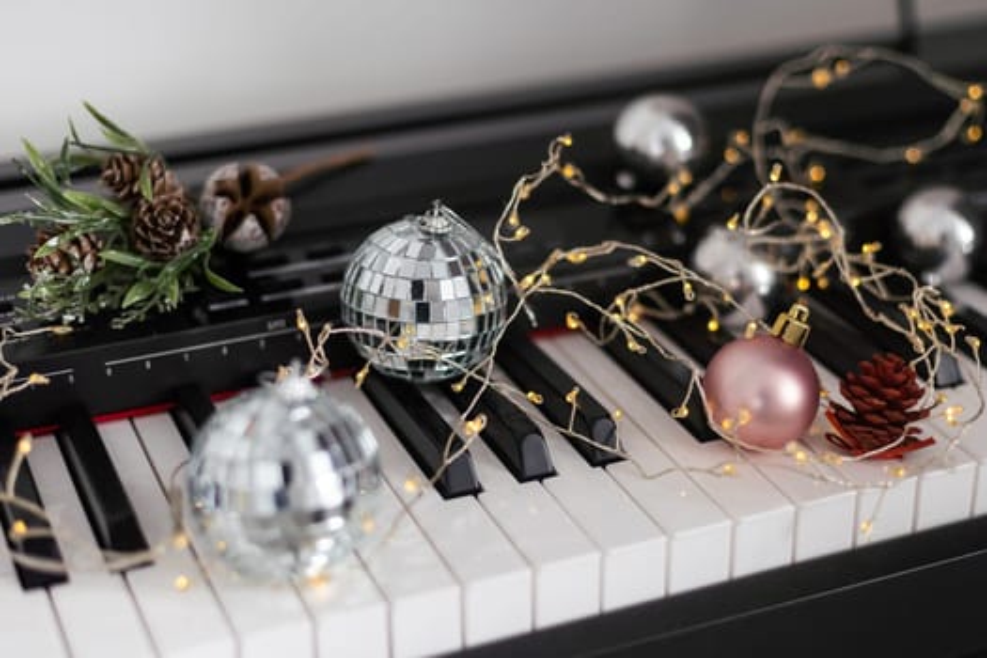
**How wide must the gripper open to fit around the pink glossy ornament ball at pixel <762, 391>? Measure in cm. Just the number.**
4.0

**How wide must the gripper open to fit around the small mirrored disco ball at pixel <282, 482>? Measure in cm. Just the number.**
6.1

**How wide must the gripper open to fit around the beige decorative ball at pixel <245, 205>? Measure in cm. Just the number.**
3.4

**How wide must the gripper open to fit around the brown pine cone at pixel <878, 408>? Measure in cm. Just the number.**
3.6

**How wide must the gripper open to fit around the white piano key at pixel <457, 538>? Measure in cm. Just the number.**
1.9

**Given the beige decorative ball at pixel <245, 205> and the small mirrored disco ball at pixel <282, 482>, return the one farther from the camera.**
beige decorative ball

